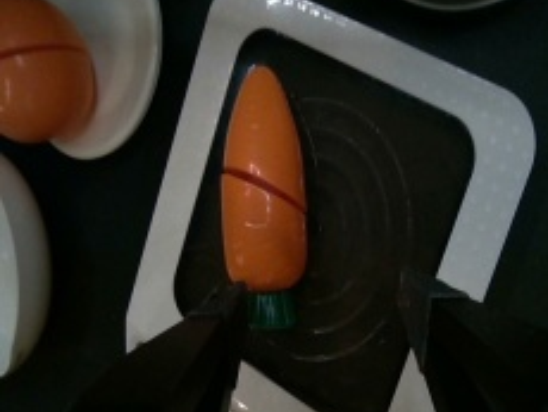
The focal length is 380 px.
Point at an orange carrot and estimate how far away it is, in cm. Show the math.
Location: (263, 165)
Edges: (222, 178), (303, 178)
Size in pixels = 303 - 222 = 81 px
Real size ≈ 3.7 cm
Distance = focal length * real size / size in pixels = 380 * 3.7 / 81 = 17.4 cm
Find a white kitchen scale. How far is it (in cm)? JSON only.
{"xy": [453, 232], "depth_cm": 16.0}
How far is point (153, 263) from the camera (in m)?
0.197
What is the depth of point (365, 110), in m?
0.170
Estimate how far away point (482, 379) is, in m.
0.091
